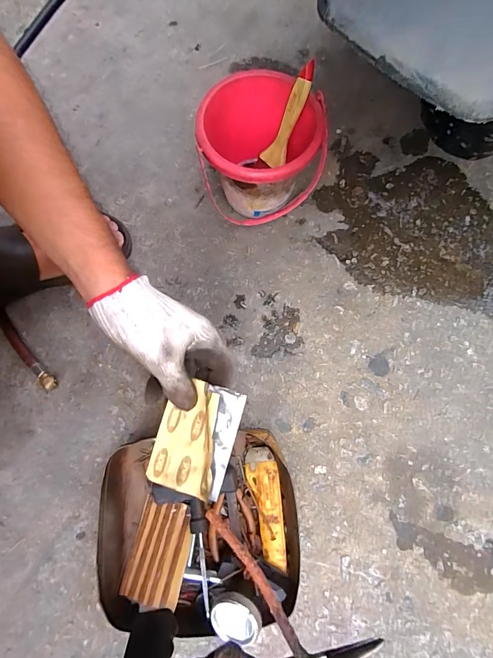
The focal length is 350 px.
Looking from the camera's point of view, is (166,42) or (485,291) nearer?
(485,291)

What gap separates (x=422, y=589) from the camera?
0.406 m

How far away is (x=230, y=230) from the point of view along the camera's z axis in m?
0.529

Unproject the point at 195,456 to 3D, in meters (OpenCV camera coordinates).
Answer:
(-0.047, 0.116, 0.320)

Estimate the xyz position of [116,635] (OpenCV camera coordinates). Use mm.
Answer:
(-149, 352, 402)

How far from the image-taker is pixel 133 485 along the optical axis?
0.433 metres

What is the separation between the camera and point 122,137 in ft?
1.890

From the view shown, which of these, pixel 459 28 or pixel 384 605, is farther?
pixel 384 605

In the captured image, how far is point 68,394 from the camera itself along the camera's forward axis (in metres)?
0.470

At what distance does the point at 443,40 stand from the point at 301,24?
0.621 meters

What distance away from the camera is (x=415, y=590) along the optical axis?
405 mm

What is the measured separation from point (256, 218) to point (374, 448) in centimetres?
35.9

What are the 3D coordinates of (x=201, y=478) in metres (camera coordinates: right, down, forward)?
(-0.041, 0.135, 0.315)

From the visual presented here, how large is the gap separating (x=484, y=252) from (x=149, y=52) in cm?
65.9

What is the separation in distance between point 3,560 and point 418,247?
2.258 ft

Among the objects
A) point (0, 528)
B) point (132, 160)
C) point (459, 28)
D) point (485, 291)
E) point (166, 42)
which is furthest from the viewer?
point (166, 42)

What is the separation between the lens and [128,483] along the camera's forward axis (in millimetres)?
431

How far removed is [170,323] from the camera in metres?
0.291

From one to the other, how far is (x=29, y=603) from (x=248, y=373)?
37.6 cm

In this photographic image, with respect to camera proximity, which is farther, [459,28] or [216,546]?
[216,546]

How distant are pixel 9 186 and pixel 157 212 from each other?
0.960 ft

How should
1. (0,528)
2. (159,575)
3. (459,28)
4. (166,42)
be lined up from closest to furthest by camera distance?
(459,28), (159,575), (0,528), (166,42)

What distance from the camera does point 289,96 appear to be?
16.69 inches
